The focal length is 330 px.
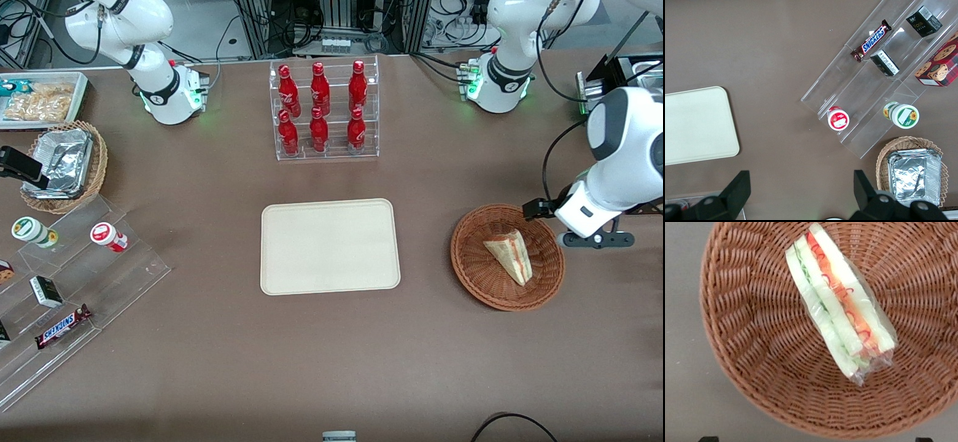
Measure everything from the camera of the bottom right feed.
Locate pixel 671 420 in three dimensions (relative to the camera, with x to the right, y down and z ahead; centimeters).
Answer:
(-17.7, 11.3, 43.6)

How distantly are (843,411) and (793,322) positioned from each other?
115 mm

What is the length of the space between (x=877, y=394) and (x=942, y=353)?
3.43 inches

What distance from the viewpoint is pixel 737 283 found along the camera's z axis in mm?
349

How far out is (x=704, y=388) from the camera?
16.47 inches

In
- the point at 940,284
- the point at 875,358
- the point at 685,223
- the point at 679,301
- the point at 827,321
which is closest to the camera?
the point at 875,358

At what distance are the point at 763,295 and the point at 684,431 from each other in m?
0.214

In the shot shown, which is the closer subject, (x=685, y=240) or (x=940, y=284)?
(x=940, y=284)

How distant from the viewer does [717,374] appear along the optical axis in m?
0.411

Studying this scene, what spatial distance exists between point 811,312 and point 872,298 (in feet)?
0.175

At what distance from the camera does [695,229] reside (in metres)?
0.364

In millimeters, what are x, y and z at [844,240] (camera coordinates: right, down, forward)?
(34, -94, 338)

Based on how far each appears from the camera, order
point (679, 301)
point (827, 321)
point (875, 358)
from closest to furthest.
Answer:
point (875, 358), point (827, 321), point (679, 301)

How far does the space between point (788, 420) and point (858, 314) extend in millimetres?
161

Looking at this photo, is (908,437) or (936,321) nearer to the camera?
(936,321)

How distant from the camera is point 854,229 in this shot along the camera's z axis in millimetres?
334

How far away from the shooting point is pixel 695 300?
1.266 feet

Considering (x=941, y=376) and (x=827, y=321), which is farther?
(x=941, y=376)

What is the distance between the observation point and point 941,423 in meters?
0.401

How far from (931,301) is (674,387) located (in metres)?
0.321

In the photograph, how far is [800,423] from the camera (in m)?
0.357

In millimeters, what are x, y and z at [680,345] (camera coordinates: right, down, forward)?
(-152, 16, 404)

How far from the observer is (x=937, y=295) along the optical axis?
0.342m
